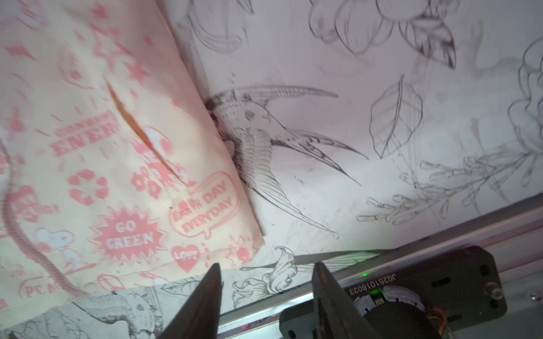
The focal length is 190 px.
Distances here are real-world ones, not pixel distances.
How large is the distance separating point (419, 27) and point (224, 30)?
0.468ft

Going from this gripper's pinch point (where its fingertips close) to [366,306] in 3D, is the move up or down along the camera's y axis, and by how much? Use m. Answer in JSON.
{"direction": "down", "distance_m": 0.067}

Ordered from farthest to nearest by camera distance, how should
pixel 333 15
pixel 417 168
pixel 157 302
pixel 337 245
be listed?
pixel 157 302 → pixel 337 245 → pixel 417 168 → pixel 333 15

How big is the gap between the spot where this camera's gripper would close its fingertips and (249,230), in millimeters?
79

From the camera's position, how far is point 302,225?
0.18 meters

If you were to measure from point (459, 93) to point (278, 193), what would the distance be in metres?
0.16

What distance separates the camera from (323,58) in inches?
5.72

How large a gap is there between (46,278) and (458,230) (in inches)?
16.12

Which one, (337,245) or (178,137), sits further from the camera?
(337,245)

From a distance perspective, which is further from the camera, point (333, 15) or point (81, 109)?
point (81, 109)

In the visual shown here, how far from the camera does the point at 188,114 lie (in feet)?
0.47

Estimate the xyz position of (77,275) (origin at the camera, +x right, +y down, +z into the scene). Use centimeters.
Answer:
(-19.4, 10.5, 19.5)

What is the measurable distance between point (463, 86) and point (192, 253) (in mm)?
259

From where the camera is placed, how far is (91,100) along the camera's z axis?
0.511 ft

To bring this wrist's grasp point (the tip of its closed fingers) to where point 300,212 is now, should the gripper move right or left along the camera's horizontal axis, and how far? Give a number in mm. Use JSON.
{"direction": "right", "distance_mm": 30}

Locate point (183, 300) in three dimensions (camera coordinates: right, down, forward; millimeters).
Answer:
(-90, 136, 207)

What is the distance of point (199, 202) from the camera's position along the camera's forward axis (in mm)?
163

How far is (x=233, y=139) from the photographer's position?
0.538 ft

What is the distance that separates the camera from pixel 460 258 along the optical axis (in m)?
0.16

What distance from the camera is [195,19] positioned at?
144 millimetres

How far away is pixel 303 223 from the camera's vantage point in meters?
0.18

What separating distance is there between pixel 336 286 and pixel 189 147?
0.13 m

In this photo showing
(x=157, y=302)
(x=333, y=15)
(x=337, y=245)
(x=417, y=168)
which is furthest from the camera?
(x=157, y=302)

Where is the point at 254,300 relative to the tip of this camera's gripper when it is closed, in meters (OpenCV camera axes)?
(-0.013, 0.082, 0.106)

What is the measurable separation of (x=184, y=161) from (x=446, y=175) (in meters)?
0.22

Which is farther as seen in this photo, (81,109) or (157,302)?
(157,302)

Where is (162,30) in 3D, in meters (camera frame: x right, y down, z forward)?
(-0.076, -0.092, 0.139)
